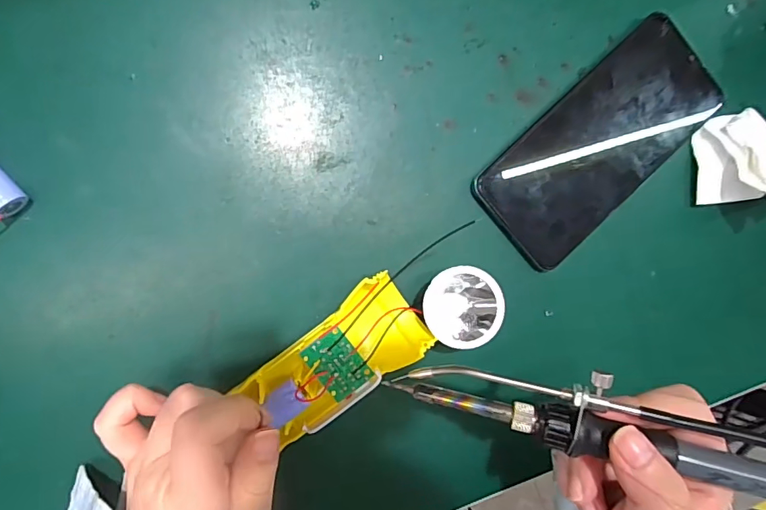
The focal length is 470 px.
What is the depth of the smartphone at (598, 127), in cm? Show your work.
Edge pixels: (504, 233), (694, 52)
Real size across the view ≈ 16.0 cm
Size in the image = sqrt((694 - 504)^2 + (233 - 52)^2) = 262 px
Depth = focal length * real size / size in the image = 470 * 16.0 / 262 = 28.7 cm
